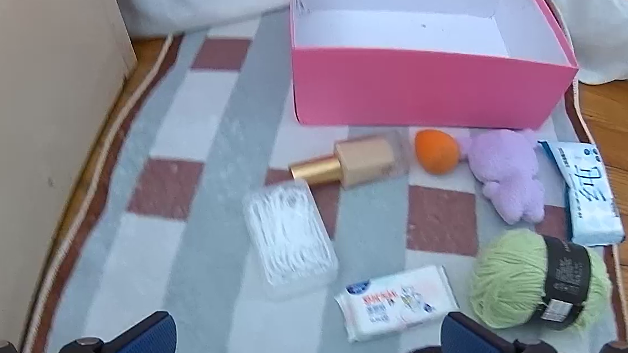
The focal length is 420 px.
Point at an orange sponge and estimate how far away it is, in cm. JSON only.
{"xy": [437, 150], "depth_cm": 37.7}
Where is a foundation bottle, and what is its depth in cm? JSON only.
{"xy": [350, 163], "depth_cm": 37.0}
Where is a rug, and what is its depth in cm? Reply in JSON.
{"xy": [199, 221], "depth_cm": 37.7}
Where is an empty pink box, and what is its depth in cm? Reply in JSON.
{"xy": [416, 90], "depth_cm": 37.4}
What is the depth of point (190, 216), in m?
0.379
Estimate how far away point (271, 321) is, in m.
0.331
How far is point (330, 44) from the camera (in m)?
0.483
